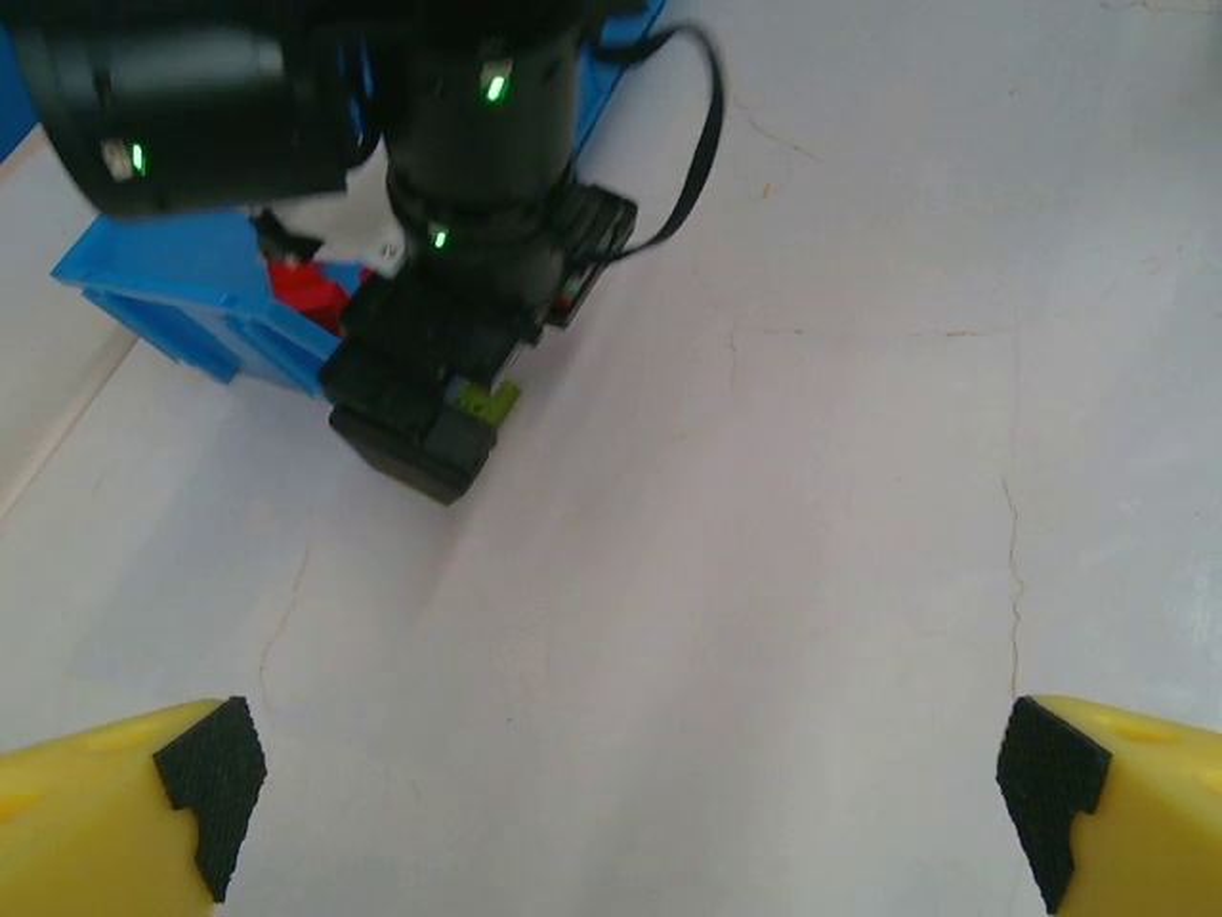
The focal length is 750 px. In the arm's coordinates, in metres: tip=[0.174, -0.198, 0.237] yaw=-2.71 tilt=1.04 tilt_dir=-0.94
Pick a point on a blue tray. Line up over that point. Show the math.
Blue tray: pixel (205, 300)
Going straight down, the gripper lands at: (826, 856)
Error right in the image ≈ -0.255 m
Error up in the image ≈ 0.248 m
Image right, in the arm's axes = (cos(yaw), sin(yaw)) = (cos(-2.71), sin(-2.71)) = (-0.908, -0.418)
Image up, in the arm's axes = (-sin(yaw), cos(yaw)) = (0.418, -0.908)
Move = error right × image right + error up × image up = -0.255 × (-0.908, -0.418) + 0.248 × (0.418, -0.908) = (0.335, -0.119) m
Target = tip + move = (0.174, -0.198) + (0.335, -0.119) = (0.509, -0.317) m
Distance to move = √(0.335² + (-0.119)²) = 0.356 m
Lined up before the move (within 0.02 m)? 0.356 ≥ 0.02, so no
